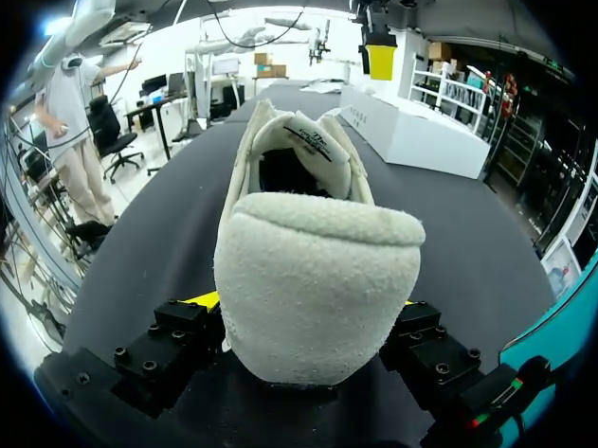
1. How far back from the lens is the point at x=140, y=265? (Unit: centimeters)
14.4 centimeters.
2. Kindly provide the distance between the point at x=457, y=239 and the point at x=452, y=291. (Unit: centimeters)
8.4 centimeters.
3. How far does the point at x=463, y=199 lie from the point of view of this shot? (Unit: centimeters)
26.3 centimeters.
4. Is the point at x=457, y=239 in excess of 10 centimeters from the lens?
Yep.
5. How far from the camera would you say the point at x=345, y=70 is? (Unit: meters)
3.010 meters.
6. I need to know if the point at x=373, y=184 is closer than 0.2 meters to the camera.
Nope.
